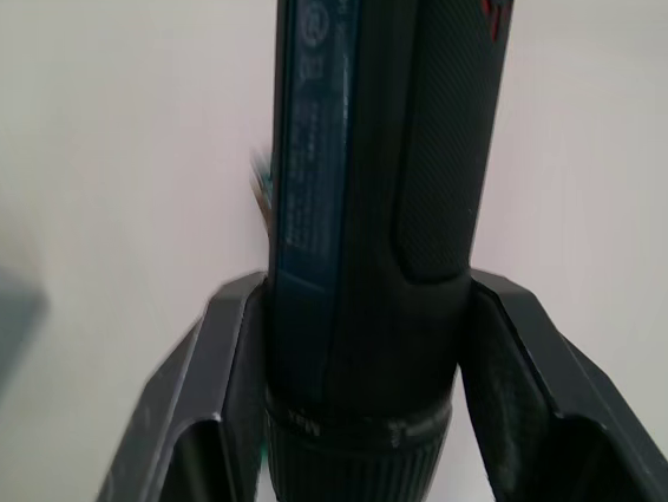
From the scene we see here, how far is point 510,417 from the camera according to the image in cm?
6.8

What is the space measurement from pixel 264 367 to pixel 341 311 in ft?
0.07

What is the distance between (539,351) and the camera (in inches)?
2.55

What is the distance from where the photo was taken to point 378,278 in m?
0.07

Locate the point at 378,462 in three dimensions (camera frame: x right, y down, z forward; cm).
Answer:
(0.7, 3.6, 8.0)

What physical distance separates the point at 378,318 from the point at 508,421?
0.02 meters

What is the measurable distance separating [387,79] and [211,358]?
45 mm

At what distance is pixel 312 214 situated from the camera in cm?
6.9

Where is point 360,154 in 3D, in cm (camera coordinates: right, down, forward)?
(0.4, -1.3, 6.4)

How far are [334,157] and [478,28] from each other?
27 mm

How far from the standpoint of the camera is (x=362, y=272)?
0.226ft

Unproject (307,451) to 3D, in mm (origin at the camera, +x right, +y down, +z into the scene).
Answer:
(-5, 35, 81)

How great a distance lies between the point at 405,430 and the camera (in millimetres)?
79

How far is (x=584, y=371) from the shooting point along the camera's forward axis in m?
0.06

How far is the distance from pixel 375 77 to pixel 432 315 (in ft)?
0.12

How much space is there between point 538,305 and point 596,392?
0.054 ft

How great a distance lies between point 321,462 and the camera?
8.1cm

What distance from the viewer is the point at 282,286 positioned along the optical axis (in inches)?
2.98
